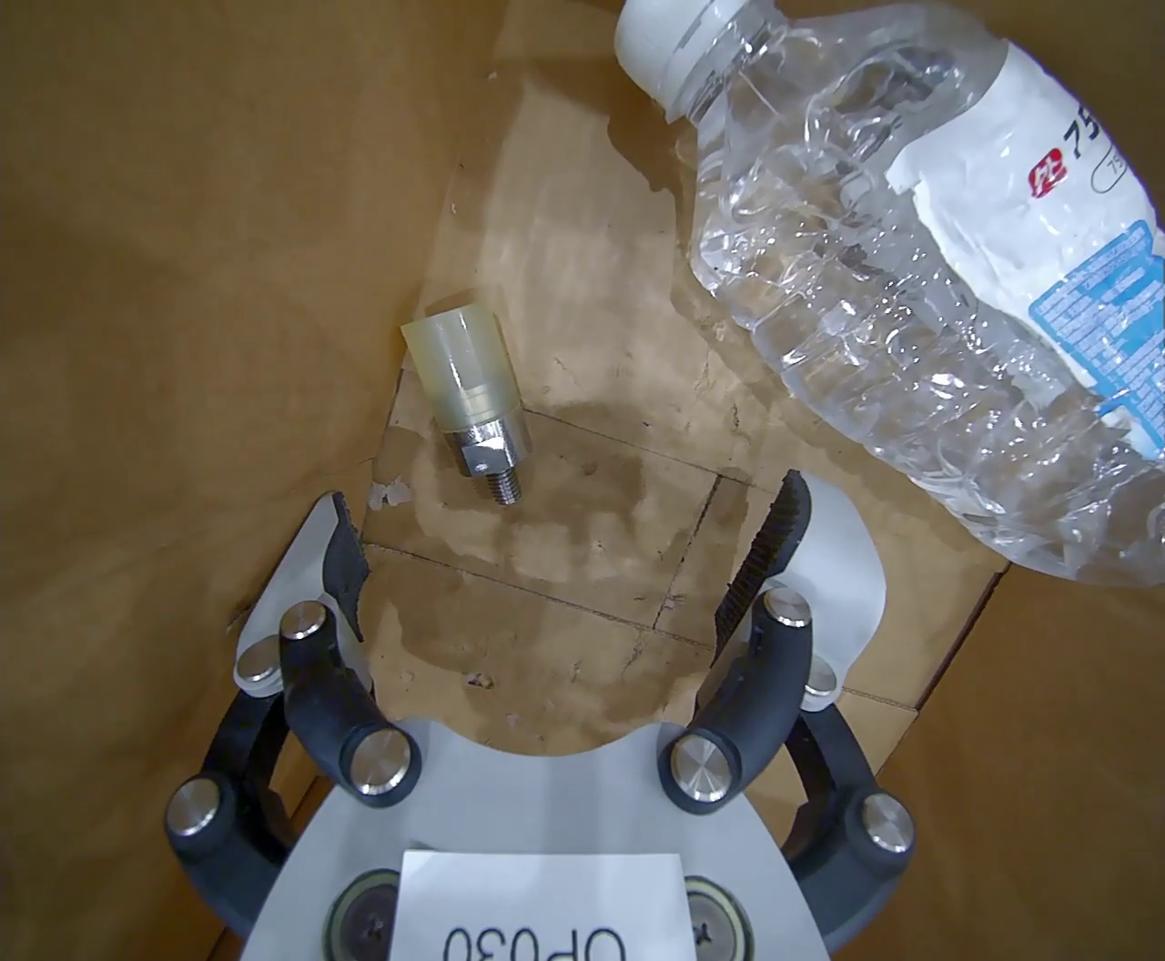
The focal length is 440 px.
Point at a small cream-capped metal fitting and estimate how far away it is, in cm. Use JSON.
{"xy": [471, 400], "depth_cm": 12.2}
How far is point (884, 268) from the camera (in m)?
0.088
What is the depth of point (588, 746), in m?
0.168
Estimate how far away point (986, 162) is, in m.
0.071
